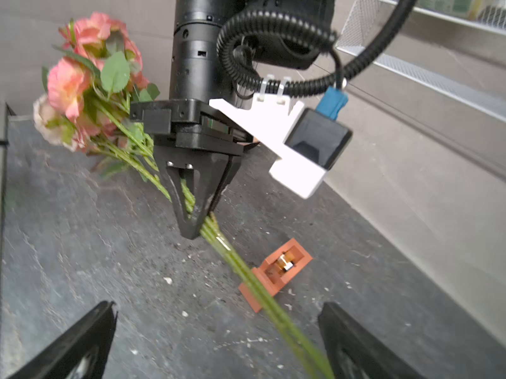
- left/right shift for the orange dispenser (centimeters): 9.4 to the right
- the bouquet fingertip range (centimeters): 24.4
- the orange dispenser offset from the jaw tips along pointing direction (centimeters): 18.4
